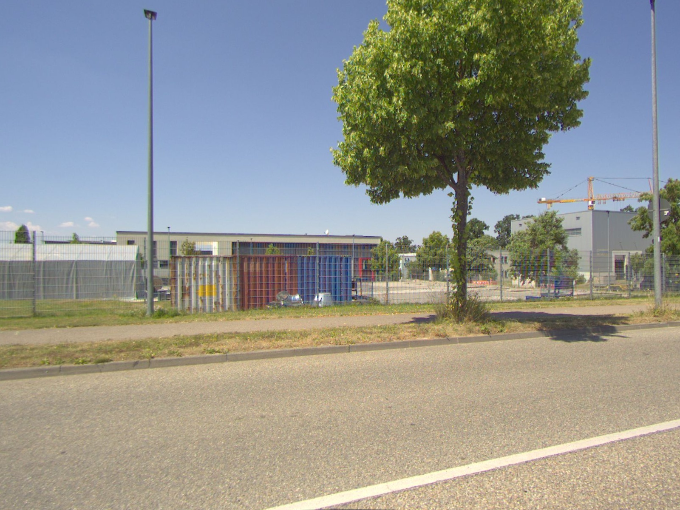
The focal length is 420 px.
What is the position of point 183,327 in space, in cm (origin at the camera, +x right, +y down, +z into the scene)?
(-318, 141, 867)

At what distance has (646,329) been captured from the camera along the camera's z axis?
28.6 feet

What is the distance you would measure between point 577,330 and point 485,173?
12.3 ft

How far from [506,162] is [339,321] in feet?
18.0

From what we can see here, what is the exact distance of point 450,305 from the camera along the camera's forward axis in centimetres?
853

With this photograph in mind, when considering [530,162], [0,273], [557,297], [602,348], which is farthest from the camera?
[0,273]

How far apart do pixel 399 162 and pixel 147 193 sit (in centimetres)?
677

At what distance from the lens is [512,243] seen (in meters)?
46.2

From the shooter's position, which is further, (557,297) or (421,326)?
(557,297)

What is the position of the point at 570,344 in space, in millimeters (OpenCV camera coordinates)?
(4064, 1514, 7178)

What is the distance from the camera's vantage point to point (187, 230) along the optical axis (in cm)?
7133

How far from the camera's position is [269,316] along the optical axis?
10643 mm

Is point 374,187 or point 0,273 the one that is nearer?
point 374,187

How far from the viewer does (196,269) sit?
53.5 feet

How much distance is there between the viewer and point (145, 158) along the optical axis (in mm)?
10846

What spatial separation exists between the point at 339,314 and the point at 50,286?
1173 inches

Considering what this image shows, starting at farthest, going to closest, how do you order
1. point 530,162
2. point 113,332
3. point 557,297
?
point 557,297, point 530,162, point 113,332

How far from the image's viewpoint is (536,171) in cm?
974

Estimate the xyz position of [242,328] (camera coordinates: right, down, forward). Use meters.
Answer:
(-1.98, 1.43, 8.59)

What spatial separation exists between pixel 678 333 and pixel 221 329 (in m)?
9.12

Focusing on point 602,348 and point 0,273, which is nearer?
point 602,348

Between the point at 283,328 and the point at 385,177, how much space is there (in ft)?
11.7

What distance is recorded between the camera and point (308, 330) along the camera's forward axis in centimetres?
783
